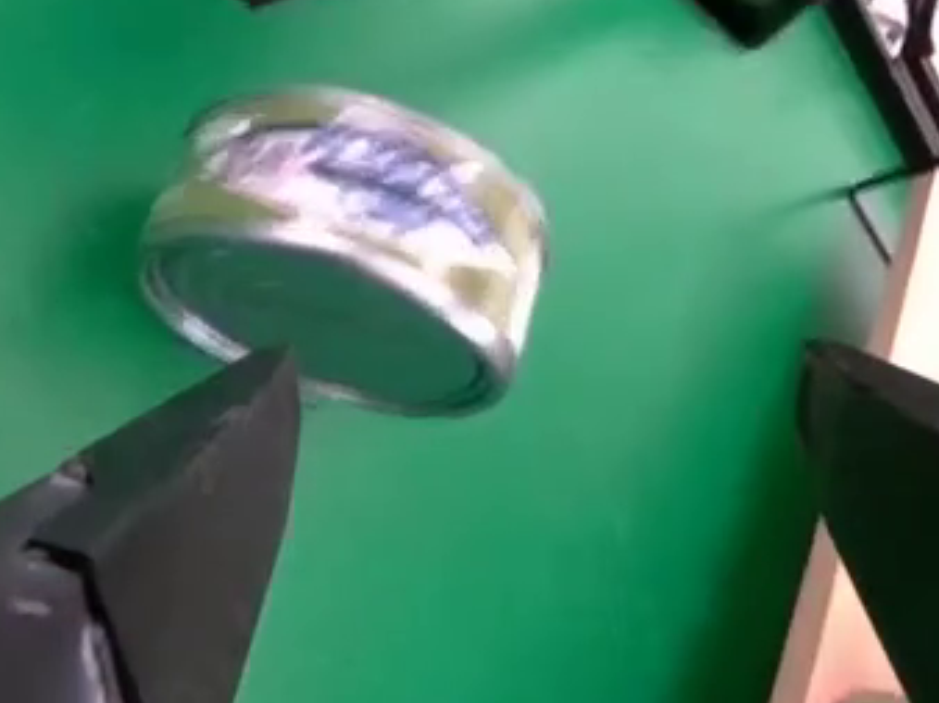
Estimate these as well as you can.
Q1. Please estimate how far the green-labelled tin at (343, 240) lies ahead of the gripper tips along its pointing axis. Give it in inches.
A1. 2

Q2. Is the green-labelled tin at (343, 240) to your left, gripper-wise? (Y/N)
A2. Y.

